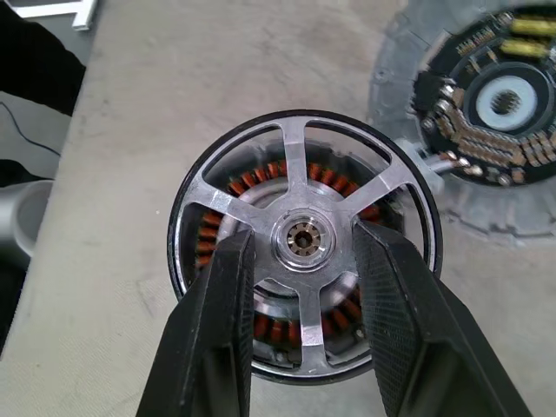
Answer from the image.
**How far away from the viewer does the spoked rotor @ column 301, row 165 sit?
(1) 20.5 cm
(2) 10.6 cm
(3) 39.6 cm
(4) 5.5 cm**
(2) 10.6 cm

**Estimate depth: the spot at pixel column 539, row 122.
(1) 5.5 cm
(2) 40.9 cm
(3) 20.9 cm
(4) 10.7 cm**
(4) 10.7 cm

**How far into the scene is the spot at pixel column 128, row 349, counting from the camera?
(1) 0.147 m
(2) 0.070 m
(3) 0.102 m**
(1) 0.147 m

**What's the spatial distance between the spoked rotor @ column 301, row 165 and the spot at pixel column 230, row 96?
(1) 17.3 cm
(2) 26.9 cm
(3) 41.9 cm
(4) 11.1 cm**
(4) 11.1 cm

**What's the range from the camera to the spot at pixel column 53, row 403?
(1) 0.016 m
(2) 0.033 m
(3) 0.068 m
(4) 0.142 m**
(4) 0.142 m

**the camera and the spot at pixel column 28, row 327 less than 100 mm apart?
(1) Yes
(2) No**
(2) No

